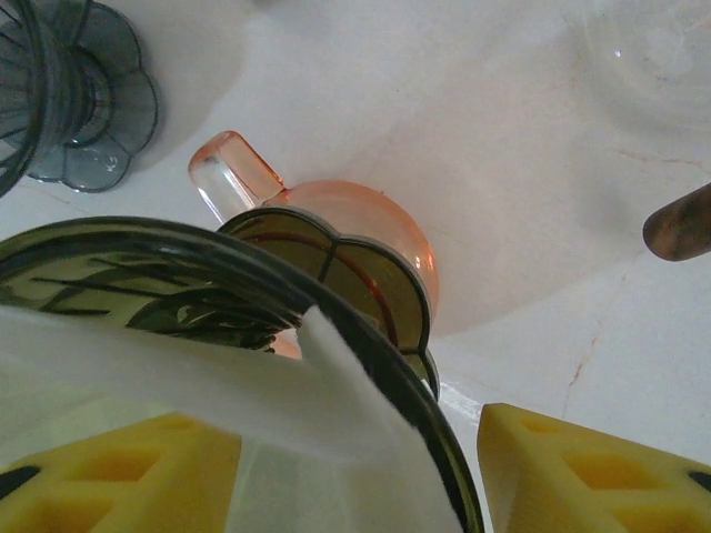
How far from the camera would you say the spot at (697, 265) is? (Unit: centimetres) About 20.2 cm from the camera.
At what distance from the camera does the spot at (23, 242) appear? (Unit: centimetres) Somewhere near 6.7 cm.
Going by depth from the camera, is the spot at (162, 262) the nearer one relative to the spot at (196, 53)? Yes.
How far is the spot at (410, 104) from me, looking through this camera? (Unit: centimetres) Estimated at 20.6 cm.
